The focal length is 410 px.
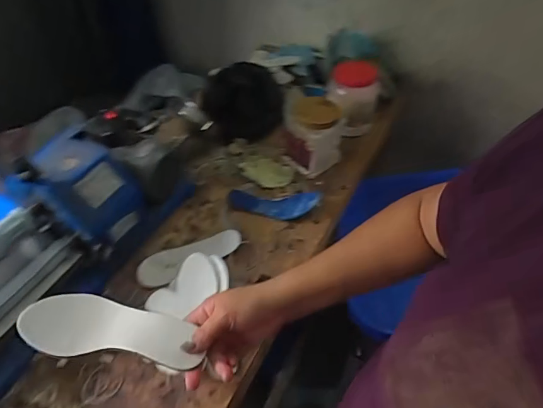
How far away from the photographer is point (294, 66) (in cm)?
136.9

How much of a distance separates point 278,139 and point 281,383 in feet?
2.46

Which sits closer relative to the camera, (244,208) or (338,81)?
(244,208)

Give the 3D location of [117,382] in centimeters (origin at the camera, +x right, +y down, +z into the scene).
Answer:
(-27.7, 32.1, 74.2)

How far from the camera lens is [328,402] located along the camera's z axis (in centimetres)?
126.6

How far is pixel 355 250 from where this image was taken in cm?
49.5

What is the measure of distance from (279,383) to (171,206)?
66.7 cm

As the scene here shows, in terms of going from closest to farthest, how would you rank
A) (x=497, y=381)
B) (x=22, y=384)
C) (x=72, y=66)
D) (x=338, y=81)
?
(x=497, y=381) < (x=22, y=384) < (x=338, y=81) < (x=72, y=66)

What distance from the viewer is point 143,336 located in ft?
1.52

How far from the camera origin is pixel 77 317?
19.17 inches

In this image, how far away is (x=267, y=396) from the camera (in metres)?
1.25

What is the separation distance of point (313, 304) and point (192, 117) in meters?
0.78

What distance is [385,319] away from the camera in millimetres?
1000

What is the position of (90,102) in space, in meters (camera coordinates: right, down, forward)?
(-0.788, -0.441, 1.792)

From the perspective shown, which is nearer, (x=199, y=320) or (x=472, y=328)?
(x=472, y=328)

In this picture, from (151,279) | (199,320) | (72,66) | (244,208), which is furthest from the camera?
(72,66)

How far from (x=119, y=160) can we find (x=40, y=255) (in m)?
0.25

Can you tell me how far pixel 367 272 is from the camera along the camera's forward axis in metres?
0.49

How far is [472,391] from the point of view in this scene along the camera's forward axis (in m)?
0.23

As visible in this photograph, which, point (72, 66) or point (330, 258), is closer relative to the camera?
point (330, 258)

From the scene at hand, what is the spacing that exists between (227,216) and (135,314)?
53.0 centimetres

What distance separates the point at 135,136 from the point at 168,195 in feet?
0.51

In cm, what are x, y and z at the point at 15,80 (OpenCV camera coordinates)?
(-99.4, -47.9, 159.7)
